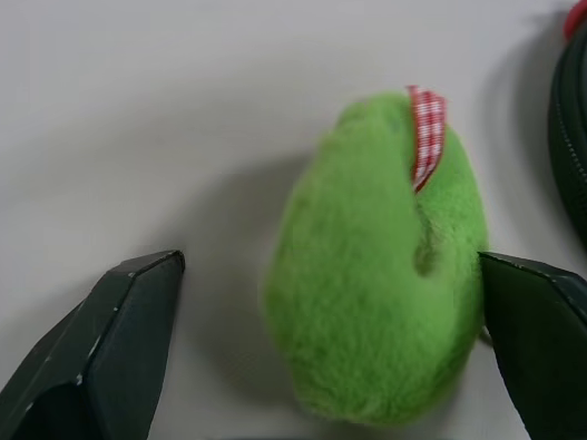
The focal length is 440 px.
Prompt: Where along the depth axis is the spot at (204, 248), counting from the camera?
Response: 0.105m.

Prompt: Is the spot at (525, 66) out past 0.3m from the camera?
Response: No.

Prompt: Which is farther out, the spot at (546, 114) or the fuzzy green pull tag at pixel (378, 261)?
Response: The spot at (546, 114).

Prompt: distance from camera to the spot at (257, 165)?
Response: 0.115m.

